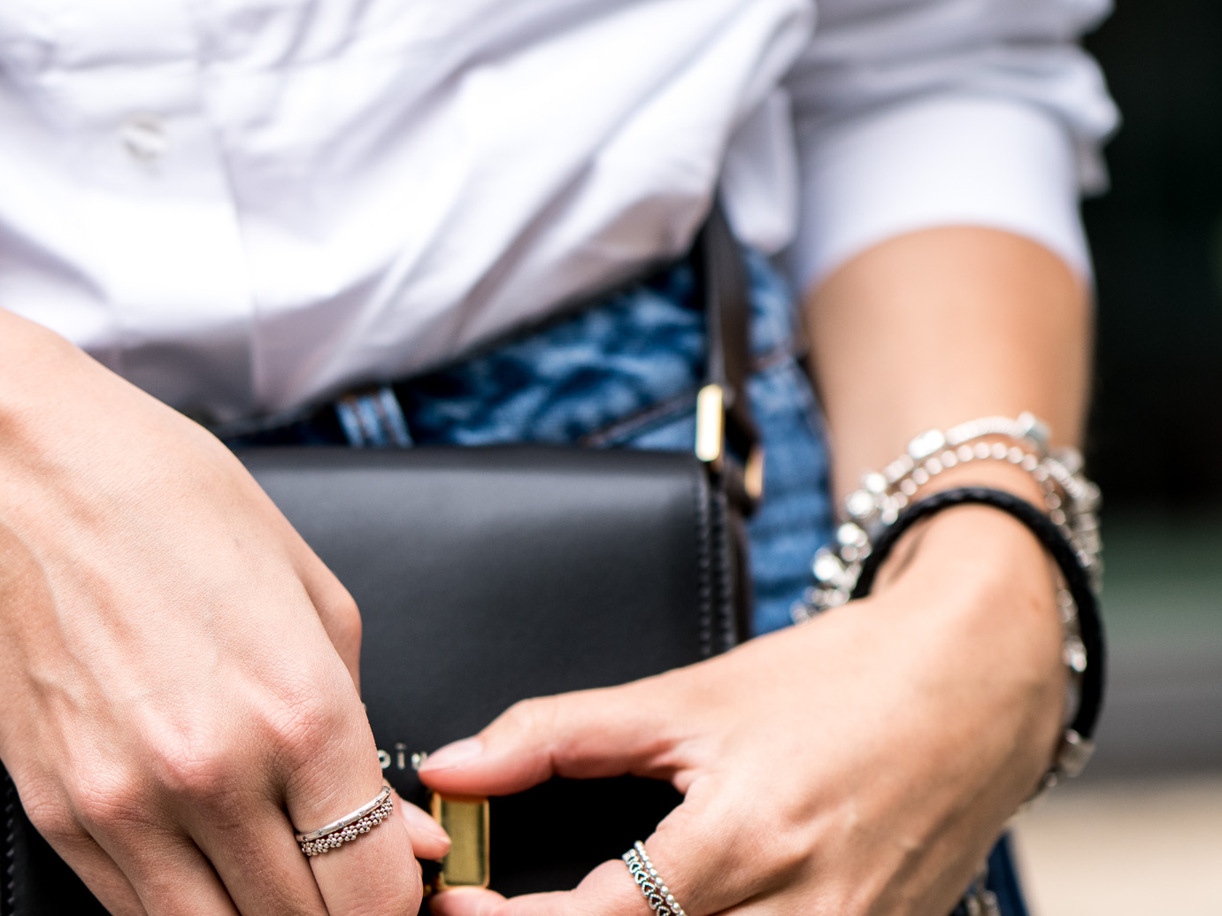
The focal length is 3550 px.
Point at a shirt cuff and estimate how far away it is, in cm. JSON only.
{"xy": [938, 180], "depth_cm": 84.7}
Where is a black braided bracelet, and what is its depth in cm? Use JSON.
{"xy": [1067, 574], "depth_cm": 77.6}
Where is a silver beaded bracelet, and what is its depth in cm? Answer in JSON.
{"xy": [958, 455], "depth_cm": 79.2}
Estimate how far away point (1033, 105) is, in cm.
86.6
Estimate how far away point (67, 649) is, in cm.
65.4
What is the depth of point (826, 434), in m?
0.828
